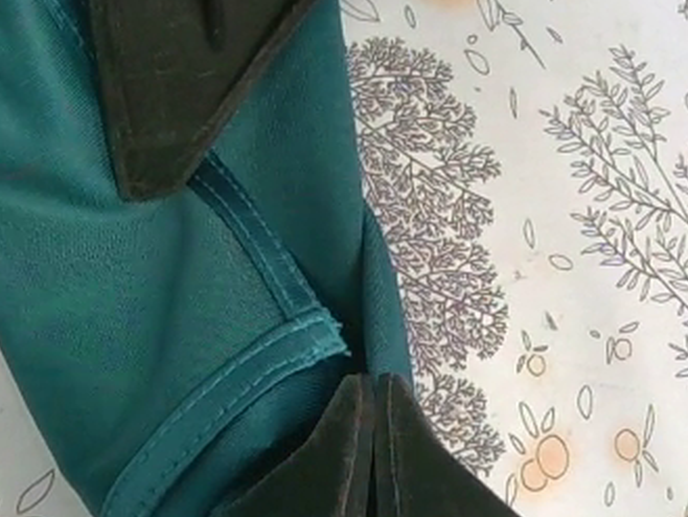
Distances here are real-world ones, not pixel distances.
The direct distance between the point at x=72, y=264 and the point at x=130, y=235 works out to 1.3 centimetres.
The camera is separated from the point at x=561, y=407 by 21.6 centimetres.
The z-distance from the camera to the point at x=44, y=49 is 16.0 centimetres.
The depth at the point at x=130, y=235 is 16.7 centimetres.
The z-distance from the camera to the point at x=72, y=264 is 16.3 centimetres.
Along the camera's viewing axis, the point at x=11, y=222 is 16.5 centimetres out.
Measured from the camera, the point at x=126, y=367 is 16.1 centimetres away.
